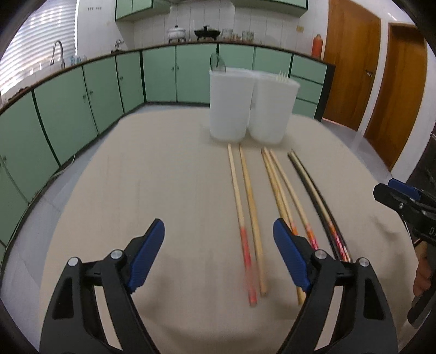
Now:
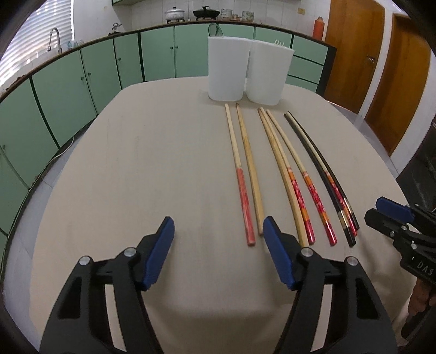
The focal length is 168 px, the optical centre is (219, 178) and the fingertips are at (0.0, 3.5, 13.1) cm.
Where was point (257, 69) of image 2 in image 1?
[261, 107]
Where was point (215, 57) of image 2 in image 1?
[218, 95]
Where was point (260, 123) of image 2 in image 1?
[264, 168]
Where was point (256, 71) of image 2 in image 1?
[260, 108]
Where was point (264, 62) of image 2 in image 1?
[268, 99]
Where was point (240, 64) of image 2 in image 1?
[243, 101]
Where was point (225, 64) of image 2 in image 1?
[228, 103]
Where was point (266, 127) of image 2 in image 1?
[270, 173]
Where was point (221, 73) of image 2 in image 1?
[223, 111]
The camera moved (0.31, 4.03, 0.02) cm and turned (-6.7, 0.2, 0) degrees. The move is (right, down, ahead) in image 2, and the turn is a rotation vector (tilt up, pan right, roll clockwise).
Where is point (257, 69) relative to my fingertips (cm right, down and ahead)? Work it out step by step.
In image 1: (261, 107)
Lens distortion: too large to triangulate
Estimated depth ≈ 23.9 cm
Right of the camera ≈ 6.6 cm
Down from the camera ≈ -18.7 cm
From the fingertips = (right, down, depth) − fingertips = (6.6, -18.7, 23.9) − (0.0, 3.5, 13.1) = (6.6, -22.2, 10.8) cm
If I closed now, would that point be between the fingertips? no
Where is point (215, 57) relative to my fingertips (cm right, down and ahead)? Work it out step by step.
In image 1: (218, 95)
Lens distortion: too large to triangulate
Estimated depth ≈ 22.0 cm
Right of the camera ≈ -0.6 cm
Down from the camera ≈ -19.7 cm
From the fingertips = (right, down, depth) − fingertips = (-0.6, -19.7, 22.0) − (0.0, 3.5, 13.1) = (-0.6, -23.2, 8.9) cm
If I closed now, would that point be between the fingertips? no
